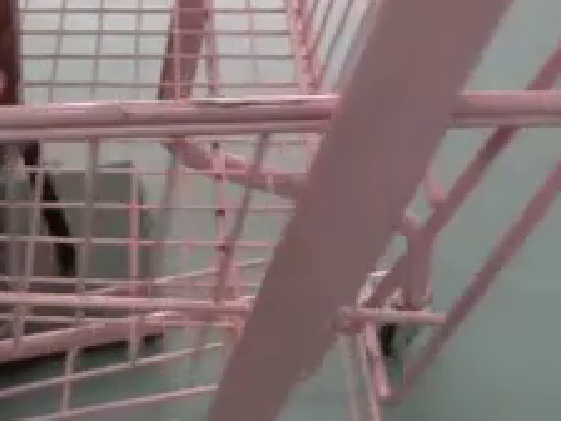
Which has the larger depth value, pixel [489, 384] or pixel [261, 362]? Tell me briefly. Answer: Pixel [489, 384] is farther.
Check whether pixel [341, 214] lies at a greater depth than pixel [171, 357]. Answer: No
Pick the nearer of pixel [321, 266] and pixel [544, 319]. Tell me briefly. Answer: That would be pixel [321, 266].
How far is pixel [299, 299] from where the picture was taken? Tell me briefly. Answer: 0.265 m.
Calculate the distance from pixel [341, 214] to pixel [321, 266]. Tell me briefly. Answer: approx 0.027 m
